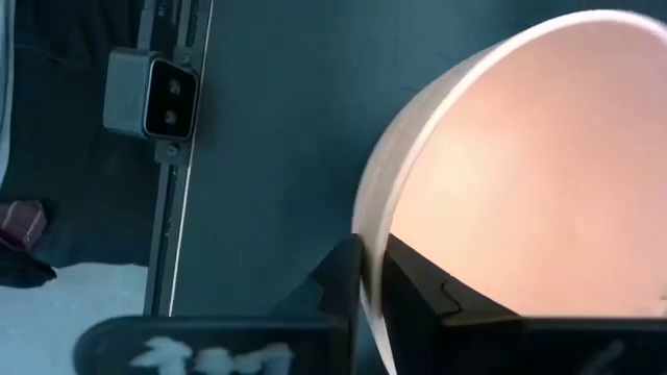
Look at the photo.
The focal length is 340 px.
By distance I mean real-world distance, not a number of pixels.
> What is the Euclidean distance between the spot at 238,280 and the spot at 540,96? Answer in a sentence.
It comes to 0.202 m.
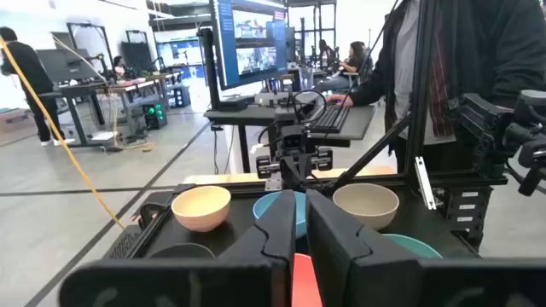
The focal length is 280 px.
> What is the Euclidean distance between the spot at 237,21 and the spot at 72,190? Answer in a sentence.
It comes to 2.864 m.
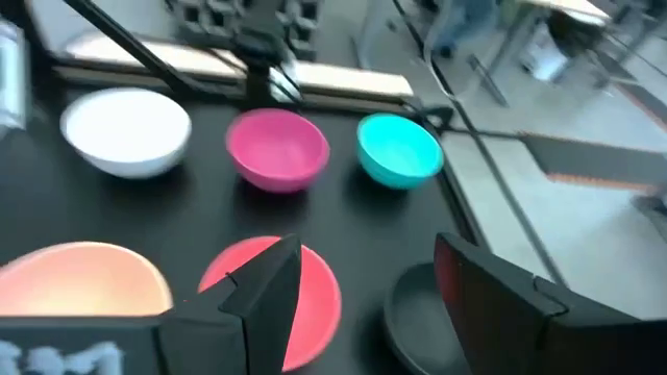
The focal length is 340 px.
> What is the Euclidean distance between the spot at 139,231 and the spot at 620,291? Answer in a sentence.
It comes to 2.209 m.
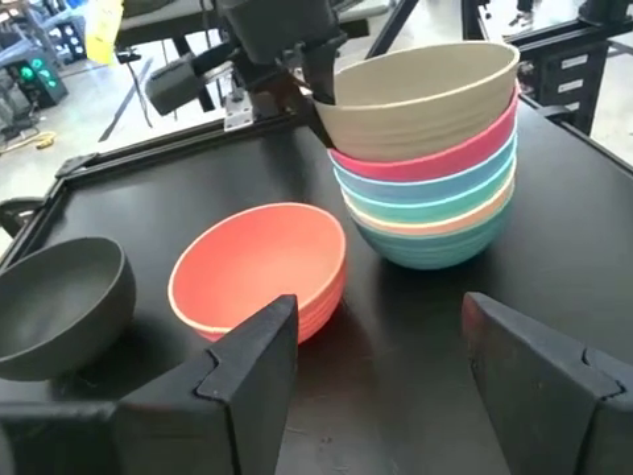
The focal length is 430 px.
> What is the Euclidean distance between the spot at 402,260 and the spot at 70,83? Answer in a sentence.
It comes to 5.867 m.
